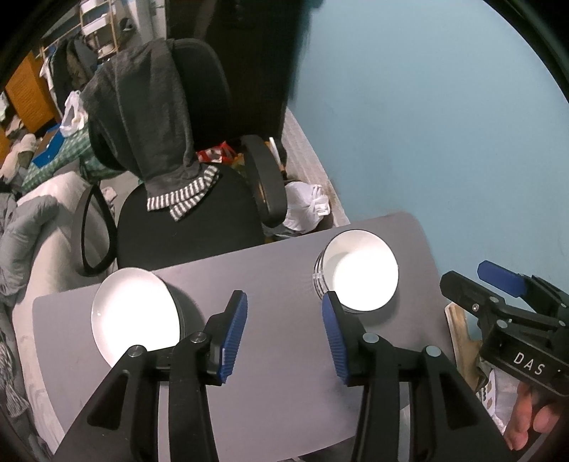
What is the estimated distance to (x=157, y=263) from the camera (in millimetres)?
538

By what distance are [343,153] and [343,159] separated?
0.021 metres

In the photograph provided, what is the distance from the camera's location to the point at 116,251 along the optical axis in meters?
0.525

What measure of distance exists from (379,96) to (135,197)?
0.772 m

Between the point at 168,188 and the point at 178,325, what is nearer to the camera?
the point at 178,325

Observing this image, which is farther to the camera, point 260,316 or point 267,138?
point 267,138

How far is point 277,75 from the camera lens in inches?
28.69

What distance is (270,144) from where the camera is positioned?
82.8 cm

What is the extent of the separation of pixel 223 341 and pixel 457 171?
0.419m

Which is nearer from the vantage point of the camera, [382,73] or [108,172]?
[382,73]

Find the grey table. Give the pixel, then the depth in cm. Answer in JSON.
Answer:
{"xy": [277, 341], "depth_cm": 30.4}

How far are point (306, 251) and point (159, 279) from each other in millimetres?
235

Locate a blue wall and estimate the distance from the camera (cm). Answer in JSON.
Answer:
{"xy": [445, 124], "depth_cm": 26.7}

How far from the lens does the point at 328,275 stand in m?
0.328

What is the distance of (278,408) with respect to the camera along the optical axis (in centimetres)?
26.3

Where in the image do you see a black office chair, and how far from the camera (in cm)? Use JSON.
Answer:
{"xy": [185, 213], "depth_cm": 59.7}

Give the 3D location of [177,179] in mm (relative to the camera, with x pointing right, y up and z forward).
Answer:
(-332, 190, 609)

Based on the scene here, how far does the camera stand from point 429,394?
0.046 metres

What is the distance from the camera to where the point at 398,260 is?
376 millimetres

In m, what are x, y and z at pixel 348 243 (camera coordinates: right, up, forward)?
(0.095, -0.006, 0.310)
